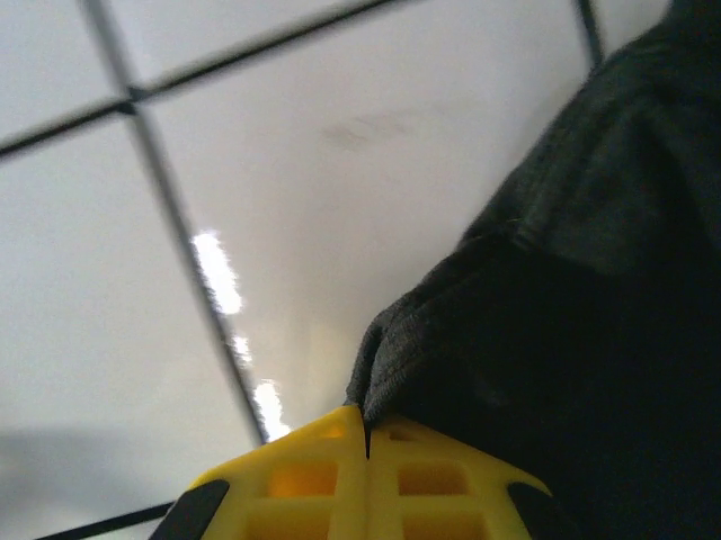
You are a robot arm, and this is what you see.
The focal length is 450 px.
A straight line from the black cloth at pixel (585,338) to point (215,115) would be 4 inches long.
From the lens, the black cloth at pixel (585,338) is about 4 inches away.
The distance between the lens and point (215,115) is 4 inches.
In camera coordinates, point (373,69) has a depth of 4 inches.
